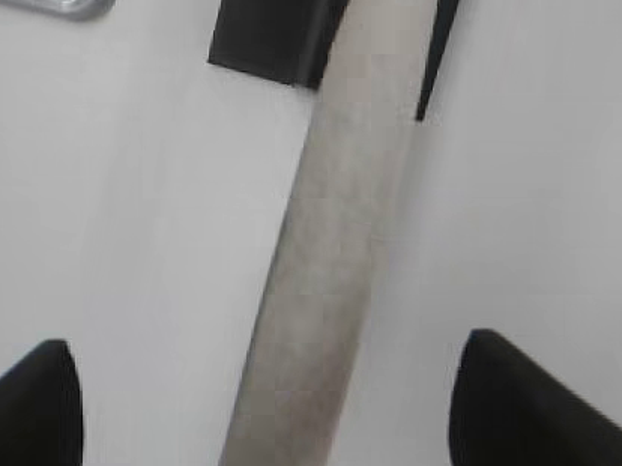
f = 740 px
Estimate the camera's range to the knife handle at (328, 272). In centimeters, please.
12.6 centimeters
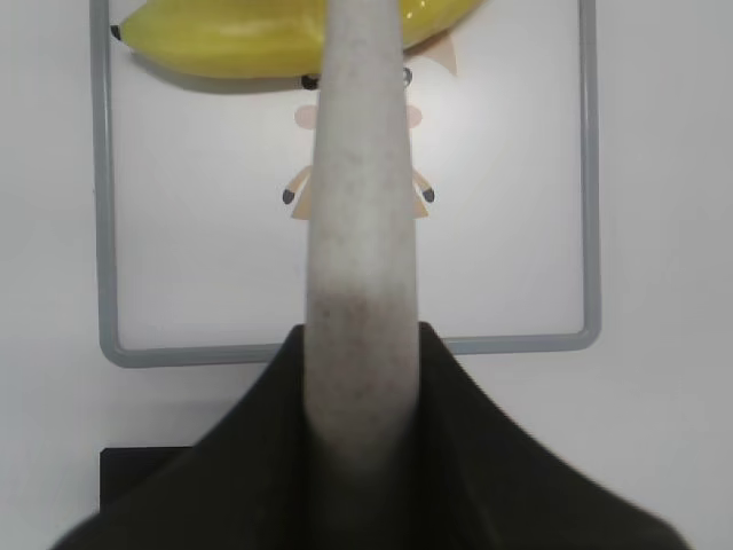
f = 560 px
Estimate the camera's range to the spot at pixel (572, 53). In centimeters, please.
25.1 centimeters
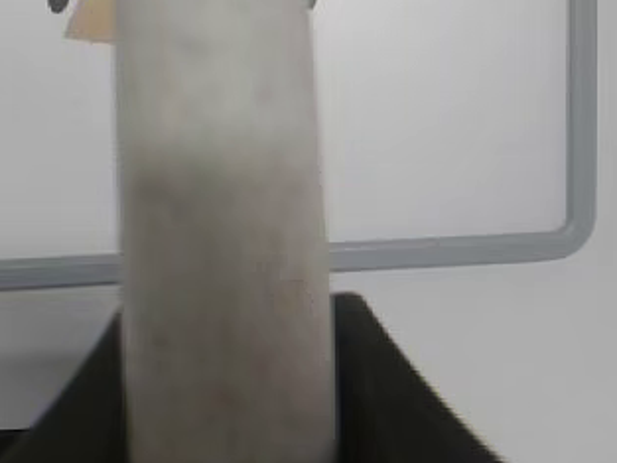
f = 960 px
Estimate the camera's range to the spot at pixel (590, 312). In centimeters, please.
27.5 centimeters
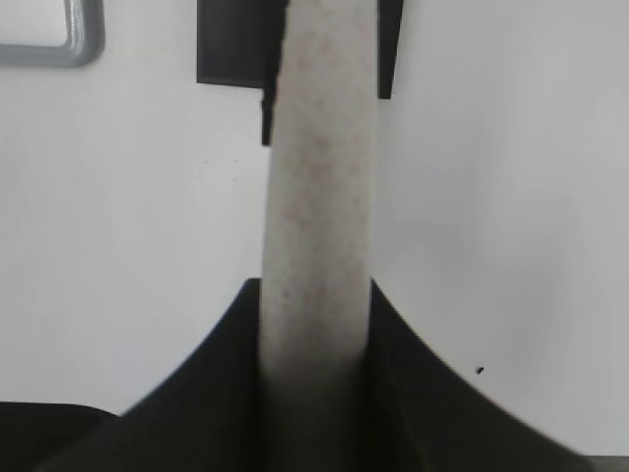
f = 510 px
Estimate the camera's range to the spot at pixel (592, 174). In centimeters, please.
22.6 centimeters
